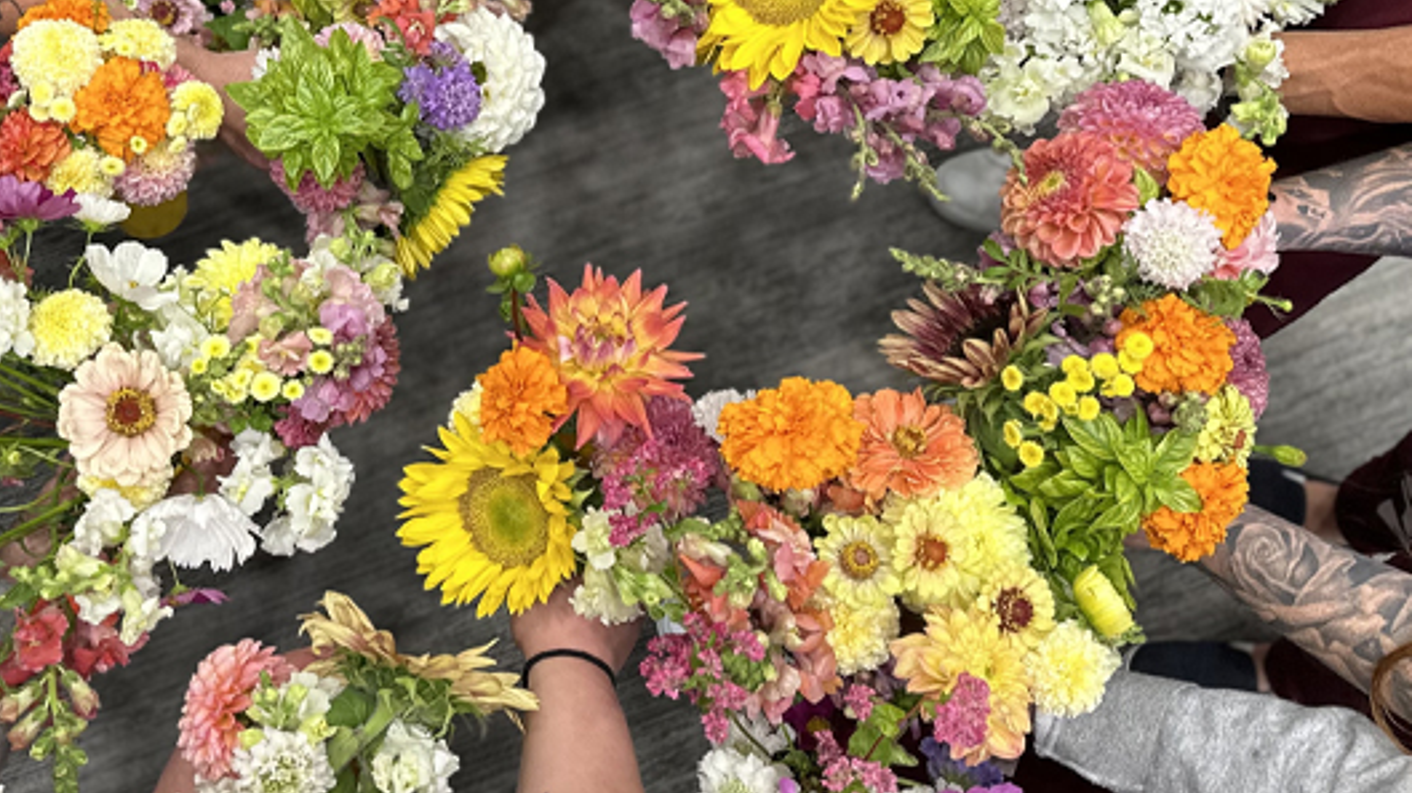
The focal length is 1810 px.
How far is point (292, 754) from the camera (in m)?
0.979
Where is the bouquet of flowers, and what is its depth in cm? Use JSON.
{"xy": [1111, 337], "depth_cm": 99.0}
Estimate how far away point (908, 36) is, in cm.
102.6
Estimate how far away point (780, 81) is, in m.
1.060
